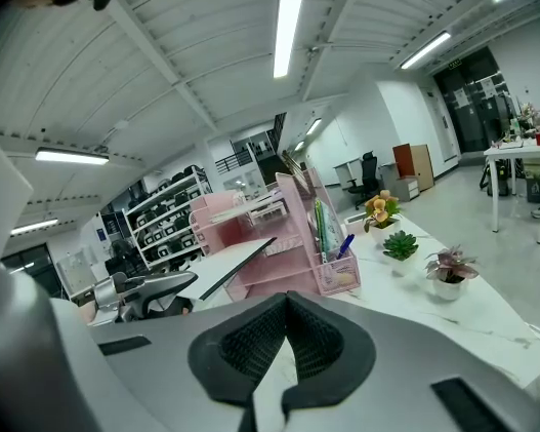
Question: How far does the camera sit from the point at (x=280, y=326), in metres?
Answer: That's 0.093 metres.

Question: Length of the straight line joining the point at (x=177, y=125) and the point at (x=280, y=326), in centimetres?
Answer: My estimate is 347.9 centimetres.

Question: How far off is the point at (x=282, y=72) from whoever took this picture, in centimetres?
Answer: Depth: 157.2 centimetres.

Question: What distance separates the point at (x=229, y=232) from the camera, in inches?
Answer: Depth: 20.1 inches.

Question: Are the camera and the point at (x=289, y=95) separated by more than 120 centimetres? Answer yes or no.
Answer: yes

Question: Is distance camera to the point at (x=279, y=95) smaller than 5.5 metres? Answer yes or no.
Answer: yes

